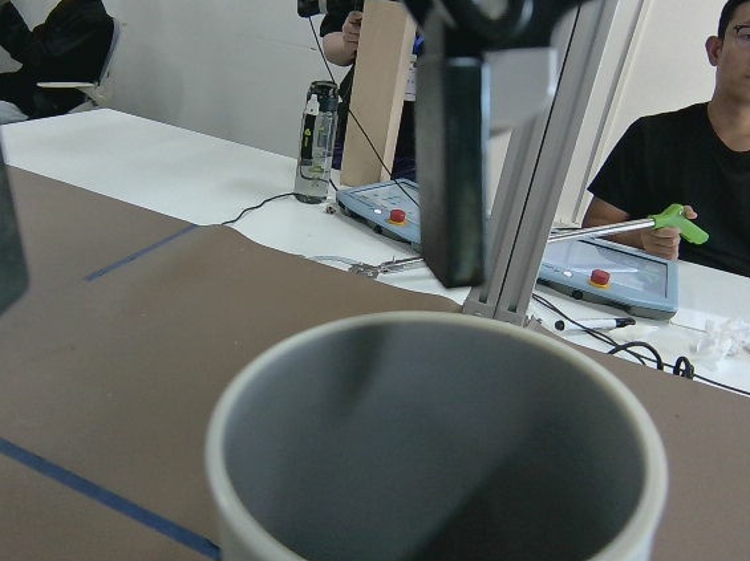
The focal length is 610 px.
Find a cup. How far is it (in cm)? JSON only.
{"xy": [382, 436], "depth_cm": 15.7}
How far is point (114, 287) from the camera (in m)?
0.631
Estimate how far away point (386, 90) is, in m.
1.281
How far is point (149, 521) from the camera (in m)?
0.381
